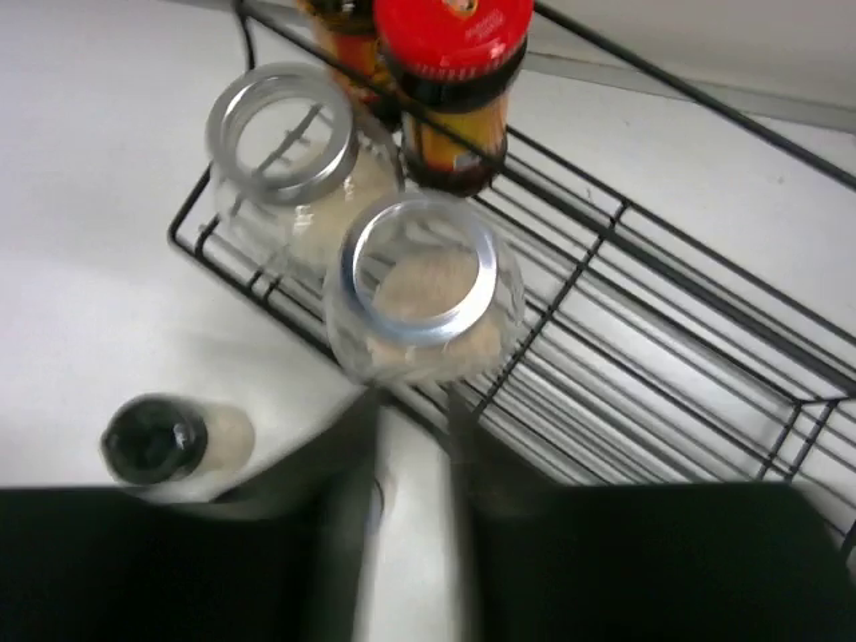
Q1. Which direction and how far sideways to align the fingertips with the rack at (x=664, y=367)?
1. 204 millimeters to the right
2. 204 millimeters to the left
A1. 1.

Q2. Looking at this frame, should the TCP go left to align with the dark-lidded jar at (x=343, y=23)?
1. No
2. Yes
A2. 2.

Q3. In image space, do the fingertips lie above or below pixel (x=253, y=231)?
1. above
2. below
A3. 2.

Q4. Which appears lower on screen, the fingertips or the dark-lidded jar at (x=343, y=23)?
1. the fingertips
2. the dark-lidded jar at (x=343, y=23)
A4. 1.

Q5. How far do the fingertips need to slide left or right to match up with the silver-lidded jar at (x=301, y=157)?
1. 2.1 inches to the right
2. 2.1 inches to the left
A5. 2.

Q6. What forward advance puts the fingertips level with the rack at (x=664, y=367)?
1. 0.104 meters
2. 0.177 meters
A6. 2.

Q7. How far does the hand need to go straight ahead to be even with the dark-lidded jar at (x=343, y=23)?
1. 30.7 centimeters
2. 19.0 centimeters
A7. 2.

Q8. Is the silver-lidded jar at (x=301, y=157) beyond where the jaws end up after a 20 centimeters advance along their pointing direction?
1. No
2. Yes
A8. 1.

